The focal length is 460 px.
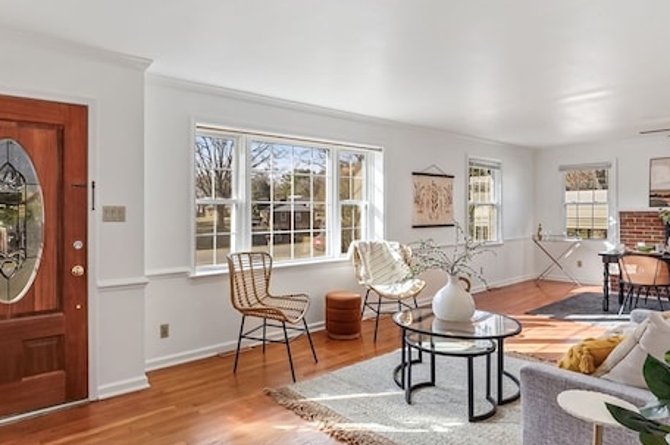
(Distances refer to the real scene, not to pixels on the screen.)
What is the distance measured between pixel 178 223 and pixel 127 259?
2.21 feet

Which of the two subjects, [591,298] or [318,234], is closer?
[318,234]

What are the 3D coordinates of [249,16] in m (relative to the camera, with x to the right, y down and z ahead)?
(-0.47, -1.11, 2.40)

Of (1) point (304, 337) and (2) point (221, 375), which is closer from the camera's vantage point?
(2) point (221, 375)

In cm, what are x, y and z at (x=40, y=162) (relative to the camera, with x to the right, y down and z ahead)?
(-187, -38, 271)

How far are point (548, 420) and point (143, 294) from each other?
257 centimetres

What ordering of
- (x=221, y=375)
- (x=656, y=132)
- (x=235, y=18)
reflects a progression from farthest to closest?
(x=656, y=132) > (x=221, y=375) > (x=235, y=18)

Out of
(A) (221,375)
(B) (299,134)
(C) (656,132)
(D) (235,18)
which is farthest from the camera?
(C) (656,132)

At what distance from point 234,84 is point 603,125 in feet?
15.8

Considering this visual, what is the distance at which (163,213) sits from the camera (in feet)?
11.8

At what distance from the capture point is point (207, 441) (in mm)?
2503

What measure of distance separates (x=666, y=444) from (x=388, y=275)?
383 centimetres

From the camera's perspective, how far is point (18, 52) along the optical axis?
8.40 ft

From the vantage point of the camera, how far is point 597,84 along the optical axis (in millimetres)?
4029

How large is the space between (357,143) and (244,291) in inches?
88.4

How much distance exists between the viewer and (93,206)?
2.92 metres

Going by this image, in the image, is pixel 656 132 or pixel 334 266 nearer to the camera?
pixel 334 266

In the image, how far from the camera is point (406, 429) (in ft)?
8.95

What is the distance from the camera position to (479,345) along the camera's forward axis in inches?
140

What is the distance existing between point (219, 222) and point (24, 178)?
5.57ft

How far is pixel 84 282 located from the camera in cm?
291

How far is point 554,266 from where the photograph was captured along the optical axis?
8259mm

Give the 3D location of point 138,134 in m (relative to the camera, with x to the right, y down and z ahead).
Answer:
(-1.41, -0.63, 3.13)
